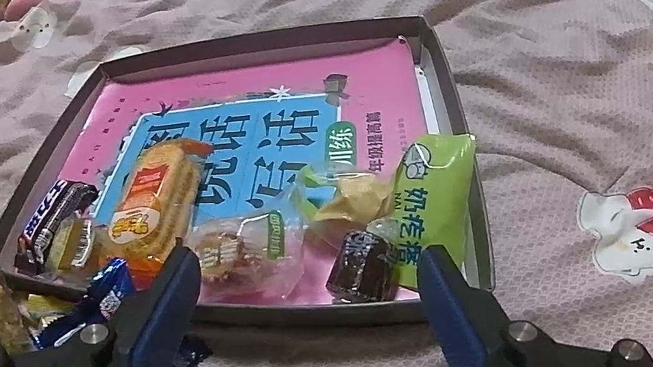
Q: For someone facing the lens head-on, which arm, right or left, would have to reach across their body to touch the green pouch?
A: right
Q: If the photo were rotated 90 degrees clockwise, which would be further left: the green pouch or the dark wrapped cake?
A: the dark wrapped cake
